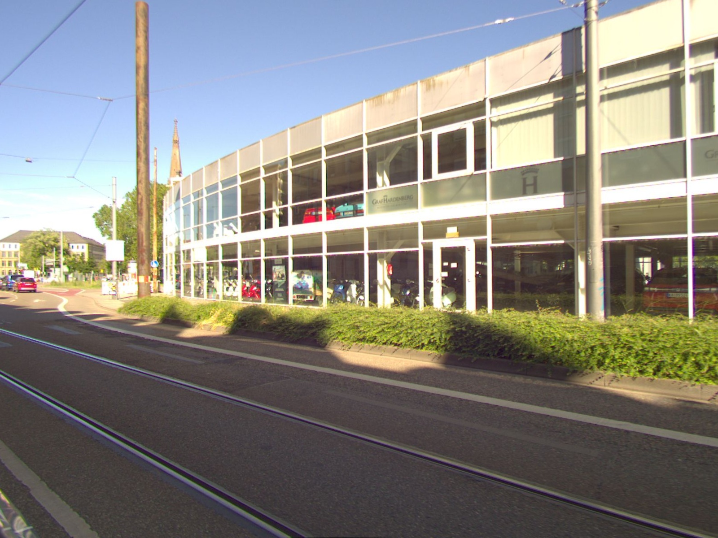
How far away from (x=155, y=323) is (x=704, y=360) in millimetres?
13241

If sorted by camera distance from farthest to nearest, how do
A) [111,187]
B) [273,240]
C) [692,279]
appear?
[111,187]
[273,240]
[692,279]

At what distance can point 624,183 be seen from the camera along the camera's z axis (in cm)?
1026

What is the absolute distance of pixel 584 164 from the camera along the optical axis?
10806 millimetres

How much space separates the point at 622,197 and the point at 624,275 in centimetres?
193

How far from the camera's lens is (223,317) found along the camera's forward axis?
12438 mm

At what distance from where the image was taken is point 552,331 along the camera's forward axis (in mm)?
6712

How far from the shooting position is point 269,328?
10.5m

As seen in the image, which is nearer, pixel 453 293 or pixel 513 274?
pixel 453 293

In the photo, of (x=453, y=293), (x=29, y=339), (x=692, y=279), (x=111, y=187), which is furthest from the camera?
(x=111, y=187)

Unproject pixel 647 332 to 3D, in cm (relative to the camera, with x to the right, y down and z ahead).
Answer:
(380, 82, 606)

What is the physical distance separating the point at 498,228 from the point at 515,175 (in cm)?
193

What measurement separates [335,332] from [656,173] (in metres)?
7.69

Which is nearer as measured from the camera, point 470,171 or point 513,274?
point 470,171

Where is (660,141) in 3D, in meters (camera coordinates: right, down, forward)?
(6.48, -2.67, 9.90)

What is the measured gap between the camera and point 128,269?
235 feet

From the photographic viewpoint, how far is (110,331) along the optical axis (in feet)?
37.1

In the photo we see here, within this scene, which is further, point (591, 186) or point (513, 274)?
point (513, 274)

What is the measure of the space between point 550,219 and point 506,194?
4.92 feet

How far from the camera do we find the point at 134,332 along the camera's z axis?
36.7 ft

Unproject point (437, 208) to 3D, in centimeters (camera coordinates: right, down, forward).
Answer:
(229, -174, 1323)

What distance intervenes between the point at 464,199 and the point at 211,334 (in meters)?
7.65

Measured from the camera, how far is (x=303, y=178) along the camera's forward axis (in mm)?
21910
